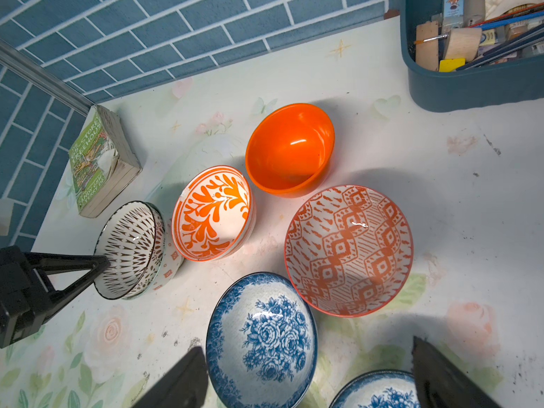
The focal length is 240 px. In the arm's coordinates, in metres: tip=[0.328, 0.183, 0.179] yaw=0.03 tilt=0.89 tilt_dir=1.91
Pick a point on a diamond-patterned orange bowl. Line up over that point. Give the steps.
Diamond-patterned orange bowl: pixel (348, 242)
Going straight down, the gripper lands at: (363, 332)
Gap right in the picture ≈ -0.006 m
Gap up in the picture ≈ 0.085 m
Picture right, in the arm's axes = (cos(yaw), sin(yaw)) = (cos(0.03), sin(0.03)) = (1.000, 0.030)
Picture up, in the arm's axes = (-sin(yaw), cos(yaw)) = (-0.030, 1.000)
Move = gap right × picture right + gap up × picture up = -0.006 × (1.000, 0.030) + 0.085 × (-0.030, 1.000) = (-0.009, 0.085) m
New position = tip + move = (0.328, 0.183) + (-0.009, 0.085) = (0.319, 0.268) m
Distance to move = √((-0.009)² + 0.085²) = 0.085 m
Lined up already (within 0.02 m)? 0.085 ≥ 0.02, so no
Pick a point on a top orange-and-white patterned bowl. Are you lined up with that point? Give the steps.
Top orange-and-white patterned bowl: pixel (215, 209)
Going straight down, the gripper lands at: (363, 332)
Gap right in the picture ≈ -0.184 m
Gap up in the picture ≈ 0.140 m
Picture right, in the arm's axes = (cos(yaw), sin(yaw)) = (cos(0.03), sin(0.03)) = (1.000, 0.030)
Picture up, in the arm's axes = (-sin(yaw), cos(yaw)) = (-0.030, 1.000)
Move = gap right × picture right + gap up × picture up = -0.184 × (1.000, 0.030) + 0.140 × (-0.030, 1.000) = (-0.188, 0.134) m
New position = tip + move = (0.328, 0.183) + (-0.188, 0.134) = (0.140, 0.317) m
Distance to move = √((-0.188)² + 0.134²) = 0.231 m
Lined up (within 0.02 m)? 0.231 ≥ 0.02, so no
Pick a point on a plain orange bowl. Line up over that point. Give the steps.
Plain orange bowl: pixel (290, 147)
Going straight down, the gripper lands at: (363, 332)
Gap right in the picture ≈ -0.075 m
Gap up in the picture ≈ 0.212 m
Picture right, in the arm's axes = (cos(yaw), sin(yaw)) = (cos(0.03), sin(0.03)) = (1.000, 0.030)
Picture up, in the arm's axes = (-sin(yaw), cos(yaw)) = (-0.030, 1.000)
Move = gap right × picture right + gap up × picture up = -0.075 × (1.000, 0.030) + 0.212 × (-0.030, 1.000) = (-0.081, 0.210) m
New position = tip + move = (0.328, 0.183) + (-0.081, 0.210) = (0.247, 0.393) m
Distance to move = √((-0.081)² + 0.210²) = 0.225 m
Lined up already (within 0.02 m)? 0.225 ≥ 0.02, so no
